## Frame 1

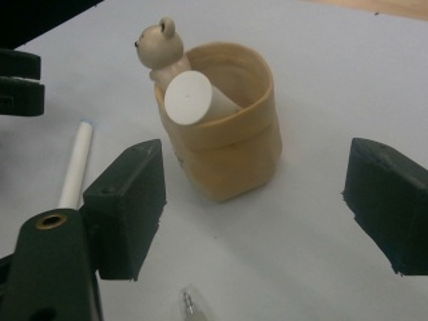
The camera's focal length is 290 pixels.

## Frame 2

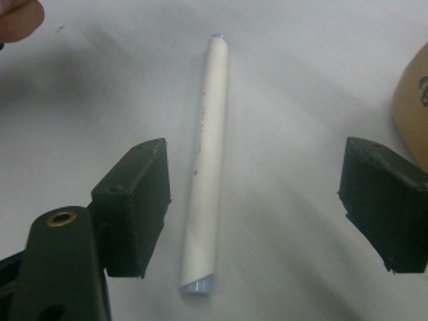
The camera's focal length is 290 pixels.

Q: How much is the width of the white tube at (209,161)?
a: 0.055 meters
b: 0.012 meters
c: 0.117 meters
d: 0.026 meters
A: b
